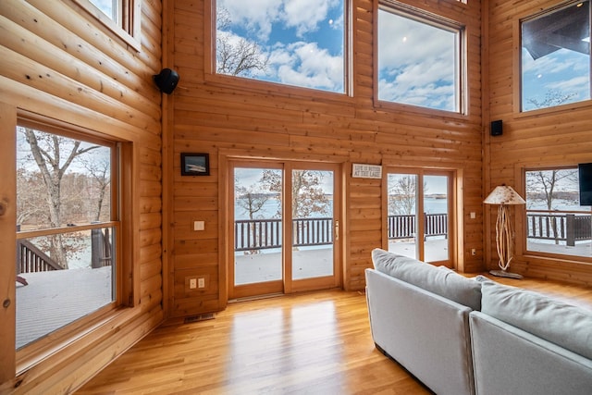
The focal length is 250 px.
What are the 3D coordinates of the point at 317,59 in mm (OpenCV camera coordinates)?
(325, -2061, 3756)

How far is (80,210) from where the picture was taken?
80.8 inches

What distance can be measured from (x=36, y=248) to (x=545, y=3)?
742 cm

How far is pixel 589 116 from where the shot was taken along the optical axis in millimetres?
3883

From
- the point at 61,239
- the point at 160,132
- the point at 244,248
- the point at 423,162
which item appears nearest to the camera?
the point at 61,239

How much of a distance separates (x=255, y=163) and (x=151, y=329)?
2.25m

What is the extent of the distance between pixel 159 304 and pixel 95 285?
0.82 m

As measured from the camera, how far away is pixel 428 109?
14.4 feet

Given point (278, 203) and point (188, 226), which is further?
point (278, 203)

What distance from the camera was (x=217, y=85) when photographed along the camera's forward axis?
10.3ft

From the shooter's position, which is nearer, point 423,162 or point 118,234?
point 118,234

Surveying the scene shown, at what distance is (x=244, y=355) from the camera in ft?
7.24

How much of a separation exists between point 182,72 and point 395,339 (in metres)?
3.55

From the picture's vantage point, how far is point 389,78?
420 centimetres

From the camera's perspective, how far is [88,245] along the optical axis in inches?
83.0

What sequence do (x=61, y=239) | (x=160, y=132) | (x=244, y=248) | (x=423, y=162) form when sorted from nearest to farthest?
(x=61, y=239) < (x=160, y=132) < (x=244, y=248) < (x=423, y=162)

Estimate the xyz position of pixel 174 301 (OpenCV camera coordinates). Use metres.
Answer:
(-1.44, 1.22, 2.97)

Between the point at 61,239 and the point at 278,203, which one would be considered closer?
the point at 61,239

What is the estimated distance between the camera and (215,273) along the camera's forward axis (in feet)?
10.3

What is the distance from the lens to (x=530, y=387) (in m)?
1.16

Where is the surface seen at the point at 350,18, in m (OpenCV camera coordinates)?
(0.82, -2.70, 3.80)

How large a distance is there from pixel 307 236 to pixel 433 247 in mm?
2547

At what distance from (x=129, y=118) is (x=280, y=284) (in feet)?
8.87
